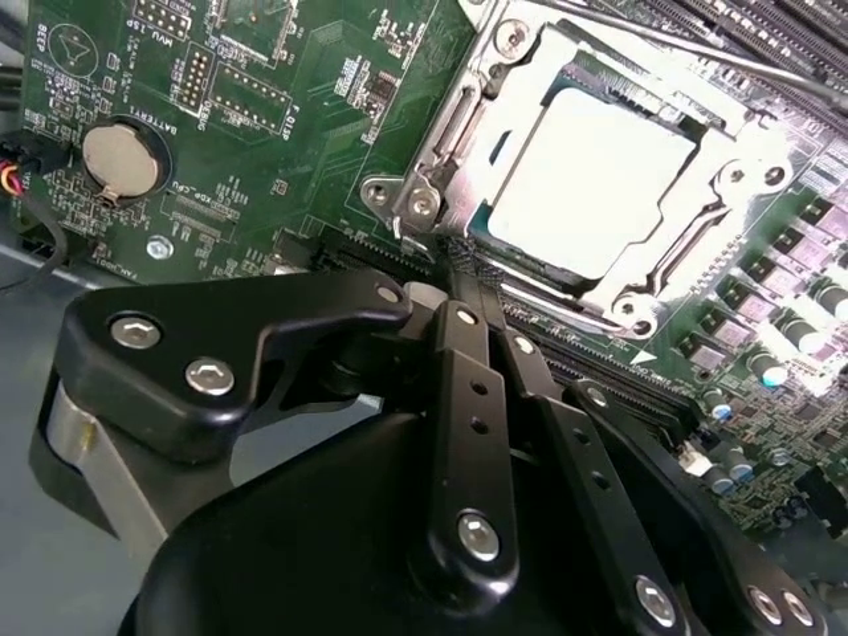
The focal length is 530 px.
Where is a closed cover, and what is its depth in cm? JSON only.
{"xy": [636, 284], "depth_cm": 15.9}
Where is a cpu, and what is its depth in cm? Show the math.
Position in the image: (590, 164)
Opposite edges: (551, 262), (627, 110)
Size in the image = √((627 − 551)² + (262 − 110)²) = 170 px
True size ≈ 4.3 cm
Depth = focal length × true size ÷ size in the image = 530 × 4.3 ÷ 170 = 13.4 cm
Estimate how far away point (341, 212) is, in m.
0.152
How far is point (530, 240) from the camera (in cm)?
14.6
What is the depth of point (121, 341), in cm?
7.0
